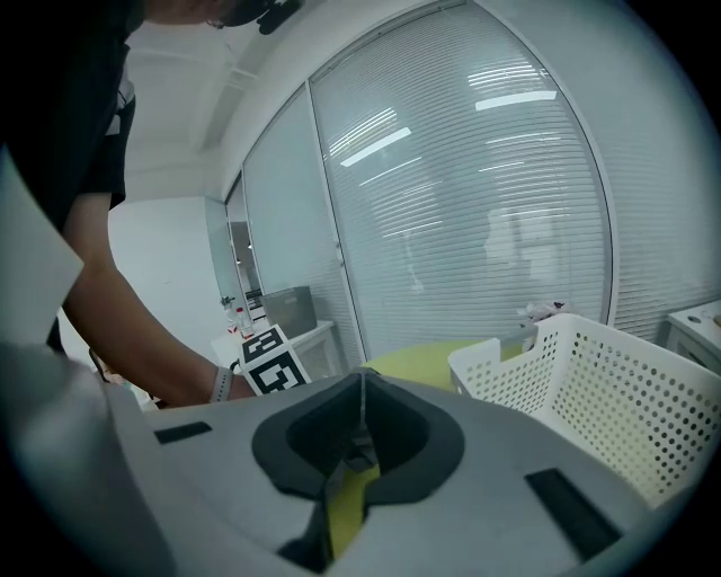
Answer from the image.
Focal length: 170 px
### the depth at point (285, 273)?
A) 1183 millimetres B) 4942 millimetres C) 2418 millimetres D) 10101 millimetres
A

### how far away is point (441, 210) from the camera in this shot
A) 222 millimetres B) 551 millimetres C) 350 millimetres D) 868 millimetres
B

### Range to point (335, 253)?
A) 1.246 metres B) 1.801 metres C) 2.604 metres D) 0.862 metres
D

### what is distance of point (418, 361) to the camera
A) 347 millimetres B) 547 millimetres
B

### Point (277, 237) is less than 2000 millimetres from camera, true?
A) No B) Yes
B

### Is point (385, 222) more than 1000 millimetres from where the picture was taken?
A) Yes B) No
B

